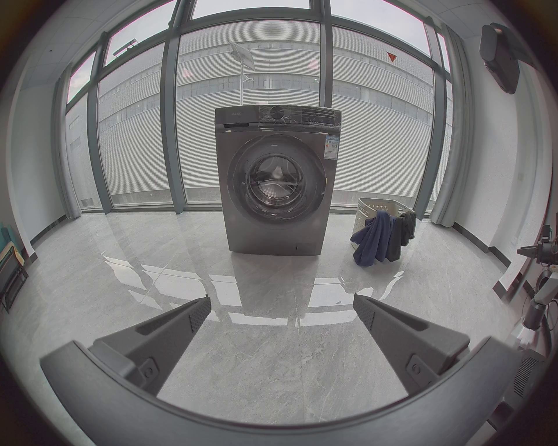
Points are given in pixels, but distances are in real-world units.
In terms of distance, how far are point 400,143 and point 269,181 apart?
167.2 cm

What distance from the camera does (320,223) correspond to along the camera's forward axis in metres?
0.842

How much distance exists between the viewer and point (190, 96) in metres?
1.069

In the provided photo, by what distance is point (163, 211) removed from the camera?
5.115 feet

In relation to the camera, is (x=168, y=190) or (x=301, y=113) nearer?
(x=301, y=113)

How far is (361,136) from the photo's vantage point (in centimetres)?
129.2

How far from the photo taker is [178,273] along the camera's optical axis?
0.778m

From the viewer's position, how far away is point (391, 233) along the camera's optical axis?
0.784 m

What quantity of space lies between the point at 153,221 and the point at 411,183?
3059 mm

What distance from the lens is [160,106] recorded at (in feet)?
3.189

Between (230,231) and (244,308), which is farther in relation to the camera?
(230,231)

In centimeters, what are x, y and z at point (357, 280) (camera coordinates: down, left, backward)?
(33.1, -45.6, -78.2)

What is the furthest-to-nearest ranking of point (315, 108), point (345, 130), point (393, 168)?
point (393, 168), point (345, 130), point (315, 108)

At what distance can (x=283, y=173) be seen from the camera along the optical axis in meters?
0.721

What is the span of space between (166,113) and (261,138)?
123.6cm

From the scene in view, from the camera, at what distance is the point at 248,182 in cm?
73.7

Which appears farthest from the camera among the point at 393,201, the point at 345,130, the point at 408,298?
the point at 345,130

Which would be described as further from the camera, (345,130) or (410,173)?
(410,173)

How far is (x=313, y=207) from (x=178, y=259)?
913 millimetres

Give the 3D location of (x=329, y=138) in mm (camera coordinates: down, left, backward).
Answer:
(-393, -234, -624)

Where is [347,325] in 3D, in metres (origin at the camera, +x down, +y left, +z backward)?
(0.453, -0.302, -0.549)

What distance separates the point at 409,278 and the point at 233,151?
1273mm

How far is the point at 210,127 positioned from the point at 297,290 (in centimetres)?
155.7
